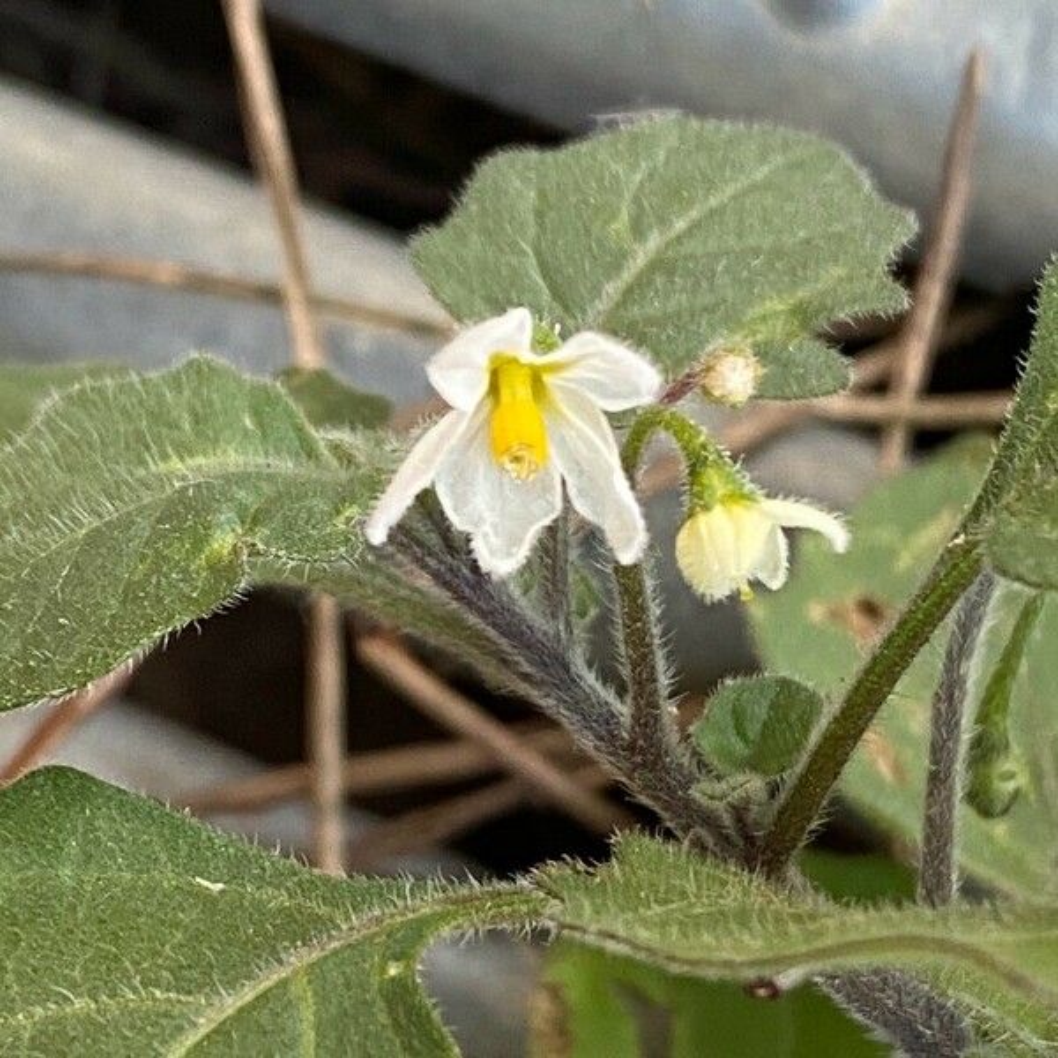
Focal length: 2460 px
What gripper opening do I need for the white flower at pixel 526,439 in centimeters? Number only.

1.1

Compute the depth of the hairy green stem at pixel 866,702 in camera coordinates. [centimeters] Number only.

8.8

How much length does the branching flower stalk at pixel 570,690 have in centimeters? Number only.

1.8

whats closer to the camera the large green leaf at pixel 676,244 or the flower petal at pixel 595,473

flower petal

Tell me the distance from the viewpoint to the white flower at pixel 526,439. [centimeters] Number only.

8.6

